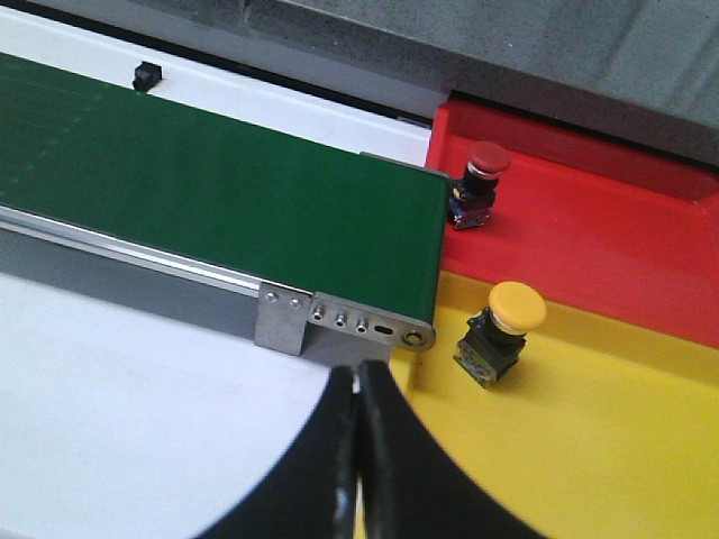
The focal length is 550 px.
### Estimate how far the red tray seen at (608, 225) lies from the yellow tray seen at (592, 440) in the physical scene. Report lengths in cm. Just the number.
24.5

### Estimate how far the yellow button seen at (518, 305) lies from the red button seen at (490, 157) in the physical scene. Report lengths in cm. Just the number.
15.7

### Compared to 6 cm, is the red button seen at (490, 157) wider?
No

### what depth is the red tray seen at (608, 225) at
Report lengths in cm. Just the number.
55.2

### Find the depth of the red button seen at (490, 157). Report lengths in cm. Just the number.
46.3

